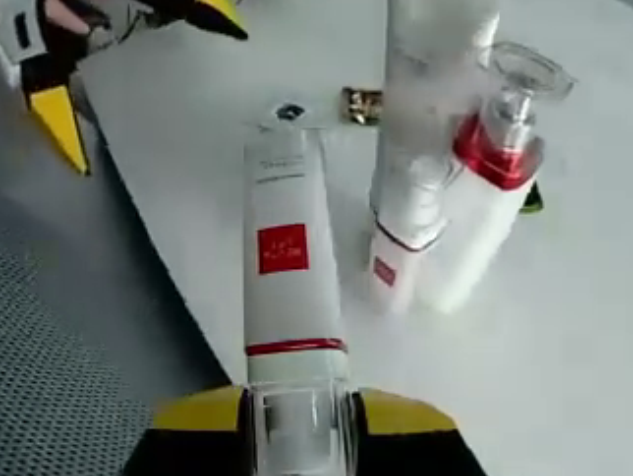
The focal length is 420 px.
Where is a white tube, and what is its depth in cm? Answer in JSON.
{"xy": [295, 347], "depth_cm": 10.7}
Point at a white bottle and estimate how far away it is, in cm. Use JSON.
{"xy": [500, 148], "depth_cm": 15.7}
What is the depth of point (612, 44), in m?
0.540
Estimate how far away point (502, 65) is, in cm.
14.6
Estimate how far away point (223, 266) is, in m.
0.276
